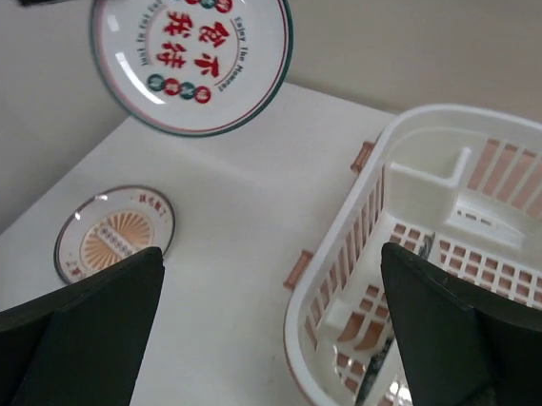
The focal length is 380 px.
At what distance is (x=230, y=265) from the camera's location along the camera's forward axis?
571 mm

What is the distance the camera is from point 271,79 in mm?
349

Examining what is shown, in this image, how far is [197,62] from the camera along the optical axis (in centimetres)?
36.1

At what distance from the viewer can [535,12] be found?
0.470 meters

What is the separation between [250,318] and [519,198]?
40.8 centimetres

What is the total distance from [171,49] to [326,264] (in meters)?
0.263

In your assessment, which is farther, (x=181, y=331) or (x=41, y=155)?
(x=41, y=155)

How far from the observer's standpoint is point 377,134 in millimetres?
683

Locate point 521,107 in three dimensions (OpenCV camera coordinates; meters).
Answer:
(0.395, -0.150, 0.573)

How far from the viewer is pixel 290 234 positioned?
23.12 inches

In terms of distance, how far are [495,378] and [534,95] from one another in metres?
0.631

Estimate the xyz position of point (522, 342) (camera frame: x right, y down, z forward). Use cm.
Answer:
(4.1, 2.3, 5.9)

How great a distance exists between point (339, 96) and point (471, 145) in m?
0.330

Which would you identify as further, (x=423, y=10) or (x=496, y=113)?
(x=423, y=10)

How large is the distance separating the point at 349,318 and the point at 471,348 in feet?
1.294

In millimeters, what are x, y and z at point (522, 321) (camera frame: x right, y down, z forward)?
(48, 23, 69)

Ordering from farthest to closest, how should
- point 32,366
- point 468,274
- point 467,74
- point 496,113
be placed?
1. point 467,74
2. point 468,274
3. point 496,113
4. point 32,366

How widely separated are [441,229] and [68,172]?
679mm

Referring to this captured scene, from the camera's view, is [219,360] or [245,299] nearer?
[219,360]

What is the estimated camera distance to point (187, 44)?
14.26 inches

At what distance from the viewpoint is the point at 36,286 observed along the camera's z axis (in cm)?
59.7

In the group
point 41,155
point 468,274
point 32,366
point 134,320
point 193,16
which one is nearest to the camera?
point 32,366

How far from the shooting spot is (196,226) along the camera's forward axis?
0.618 metres
